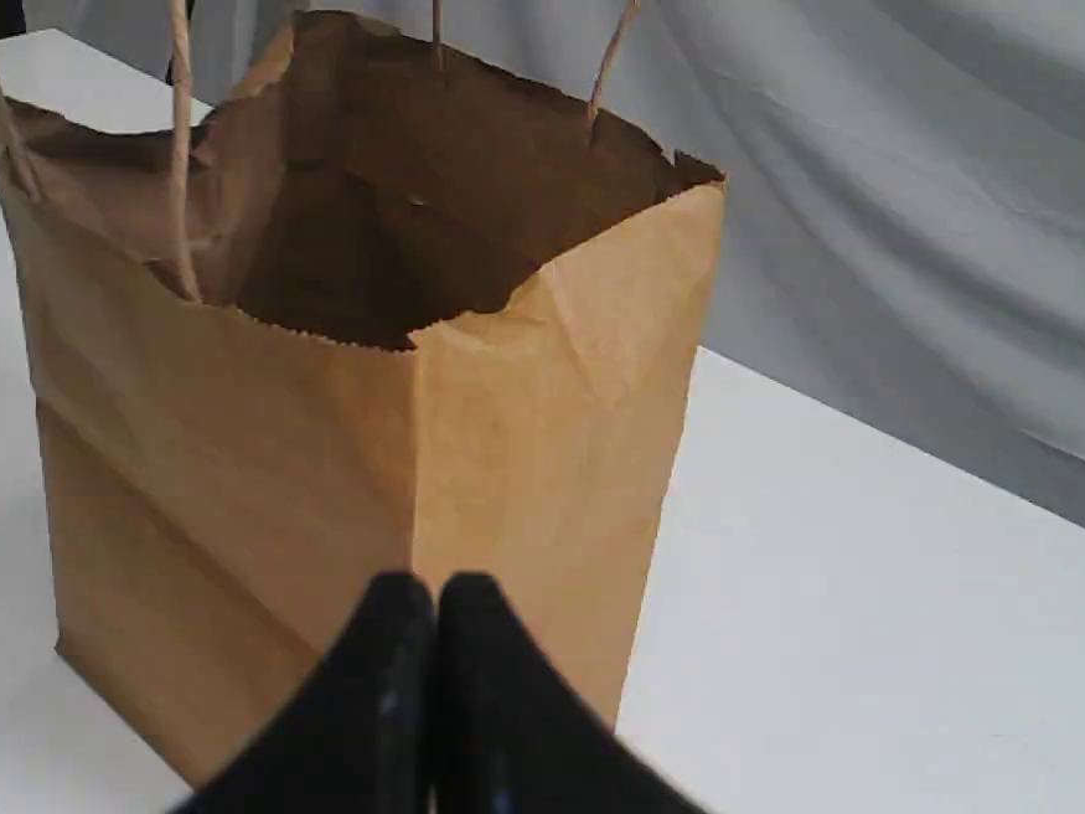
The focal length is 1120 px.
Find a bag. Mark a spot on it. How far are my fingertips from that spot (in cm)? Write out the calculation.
Where the fingertips would meet: at (434, 658), depth ~ 12.1 cm
Bag: at (365, 281), depth ~ 50.2 cm
Ahead = object depth - fingertip depth = 50.2 - 12.1 = 38.1 cm
Right of the fingertips ~ -3.1 cm
Down from the fingertips ~ -7.5 cm
Distance = sqrt(ahead**2 + right**2 + down**2) = sqrt(38.1**2 + (-3.1)**2 + (-7.5)**2) = 39.0 cm
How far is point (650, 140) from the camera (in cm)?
36.4
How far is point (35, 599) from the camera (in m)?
0.546
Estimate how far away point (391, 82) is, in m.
0.445
